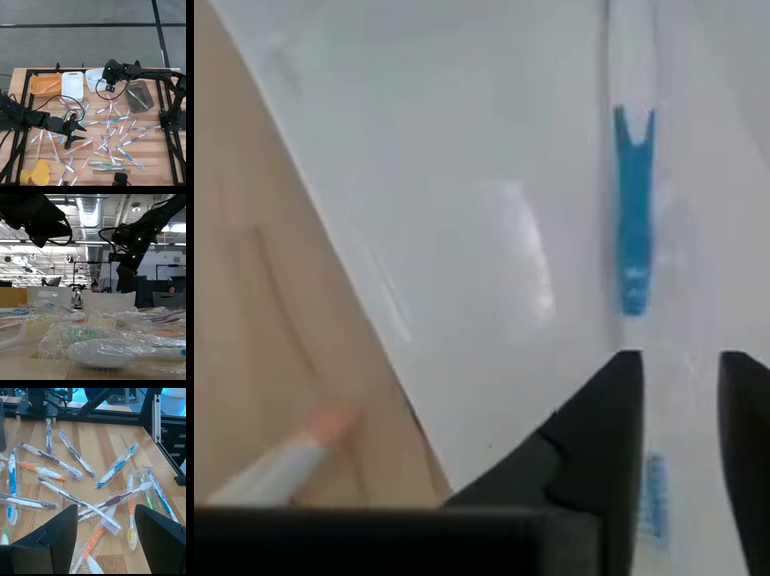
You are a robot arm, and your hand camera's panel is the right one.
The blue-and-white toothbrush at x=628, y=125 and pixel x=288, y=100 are 10 cm apart.
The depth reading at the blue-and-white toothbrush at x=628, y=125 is 19 cm.
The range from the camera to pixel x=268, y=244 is 19 cm.
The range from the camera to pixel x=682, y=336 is 18 cm.
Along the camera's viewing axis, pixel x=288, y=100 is 19 cm out.
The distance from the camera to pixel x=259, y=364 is 18 cm.
